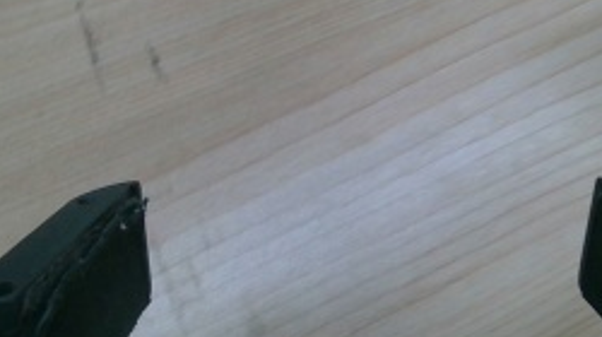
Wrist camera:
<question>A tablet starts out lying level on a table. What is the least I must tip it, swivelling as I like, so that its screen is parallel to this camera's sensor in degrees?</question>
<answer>approx. 20°</answer>
